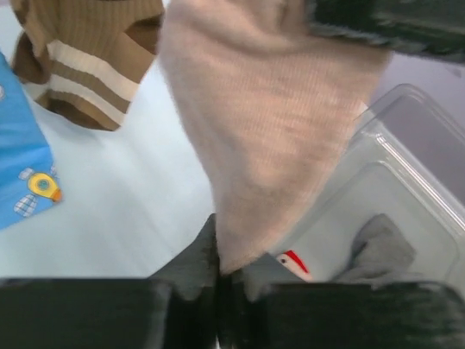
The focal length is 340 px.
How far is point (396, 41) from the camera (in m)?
0.062
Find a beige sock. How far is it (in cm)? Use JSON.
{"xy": [267, 93], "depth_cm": 7.8}
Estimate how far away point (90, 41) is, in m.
0.268
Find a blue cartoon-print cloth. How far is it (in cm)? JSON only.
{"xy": [4, 183], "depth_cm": 31.9}
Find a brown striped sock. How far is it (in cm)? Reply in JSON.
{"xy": [86, 43], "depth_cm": 27.1}
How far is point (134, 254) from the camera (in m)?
0.351
